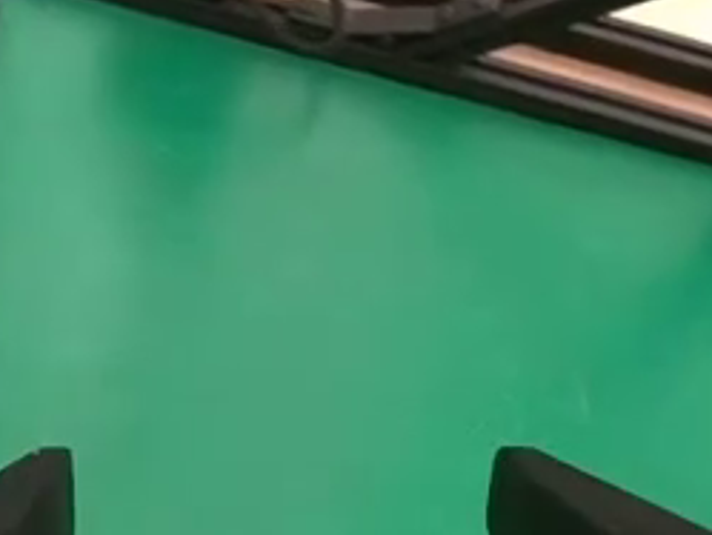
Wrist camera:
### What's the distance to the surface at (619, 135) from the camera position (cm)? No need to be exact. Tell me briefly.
About 54 cm from the camera.

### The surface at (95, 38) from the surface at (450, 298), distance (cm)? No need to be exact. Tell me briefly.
roughly 23 cm

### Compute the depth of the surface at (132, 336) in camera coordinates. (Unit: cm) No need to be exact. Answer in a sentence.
The surface at (132, 336) sits about 41 cm away.

